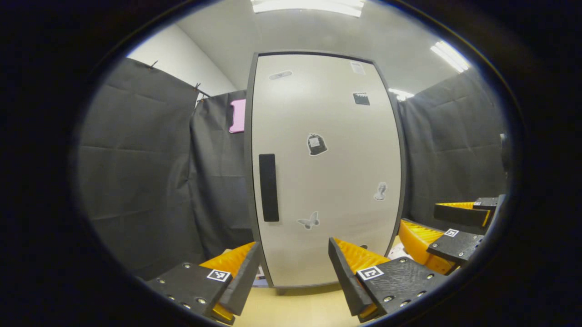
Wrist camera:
Prompt: How far is the surface at x=374, y=69 located from the surface at x=352, y=108?
Response: Best guess: 22.2cm.

Prompt: Which one is more distant from the lens: the surface at x=200, y=139 or the surface at x=374, y=69?
Response: The surface at x=200, y=139, by depth.

Prompt: Report the depth value at the surface at x=200, y=89.
Response: Somewhere near 104.0cm.

Prompt: If I drew a straight line from the surface at x=278, y=124 to the surface at x=257, y=182, how long would it be?
Response: Approximately 14.5cm.

Prompt: What distance is there between the surface at x=200, y=89 and the surface at x=200, y=139?
Response: About 65.4cm apart.

Prompt: The surface at x=257, y=182 — depth?
Response: About 29.7cm.

Prompt: Under 10cm from the camera, the surface at x=352, y=108? Answer yes or no.
Response: No.

Prompt: Find the depth of the surface at x=317, y=221.
Response: That's 29.5cm.

